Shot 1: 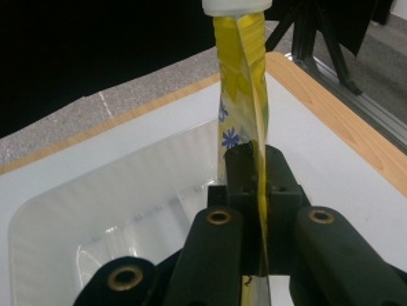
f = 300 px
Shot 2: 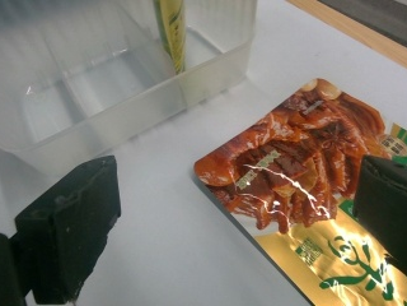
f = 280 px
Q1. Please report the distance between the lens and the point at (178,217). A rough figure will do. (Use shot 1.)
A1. 346 mm

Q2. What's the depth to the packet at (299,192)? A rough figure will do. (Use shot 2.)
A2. 198 mm

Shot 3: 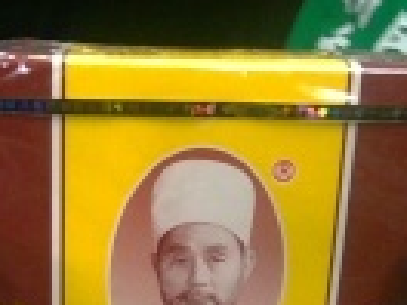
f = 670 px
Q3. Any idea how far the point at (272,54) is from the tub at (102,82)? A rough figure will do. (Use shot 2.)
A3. 189 mm

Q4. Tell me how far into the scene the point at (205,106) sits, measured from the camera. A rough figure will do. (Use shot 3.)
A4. 85 mm

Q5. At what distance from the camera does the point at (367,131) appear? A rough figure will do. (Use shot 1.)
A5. 402 mm

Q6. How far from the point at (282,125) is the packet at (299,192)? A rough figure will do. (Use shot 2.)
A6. 66 mm

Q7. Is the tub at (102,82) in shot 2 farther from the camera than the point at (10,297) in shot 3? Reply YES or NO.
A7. YES

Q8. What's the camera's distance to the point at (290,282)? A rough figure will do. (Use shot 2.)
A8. 176 mm

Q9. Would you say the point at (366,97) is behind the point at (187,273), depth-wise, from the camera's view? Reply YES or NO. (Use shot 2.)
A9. YES

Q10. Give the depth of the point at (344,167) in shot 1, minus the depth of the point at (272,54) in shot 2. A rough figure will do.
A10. 47 mm

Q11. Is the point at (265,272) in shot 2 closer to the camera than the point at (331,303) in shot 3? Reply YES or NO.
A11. NO

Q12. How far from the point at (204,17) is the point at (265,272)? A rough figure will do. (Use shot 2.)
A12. 276 mm

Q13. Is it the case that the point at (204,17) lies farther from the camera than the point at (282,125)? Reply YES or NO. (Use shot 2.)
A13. YES

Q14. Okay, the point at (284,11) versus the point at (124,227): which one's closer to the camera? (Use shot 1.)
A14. the point at (124,227)

